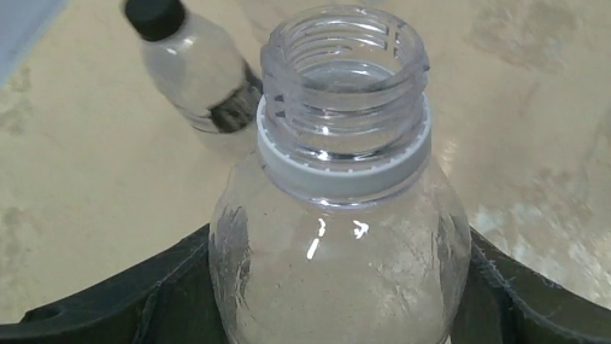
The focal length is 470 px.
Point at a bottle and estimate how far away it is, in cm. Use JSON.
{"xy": [194, 62], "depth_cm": 27.9}
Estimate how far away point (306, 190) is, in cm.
7.8
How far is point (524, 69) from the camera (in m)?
0.38
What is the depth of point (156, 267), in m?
0.10
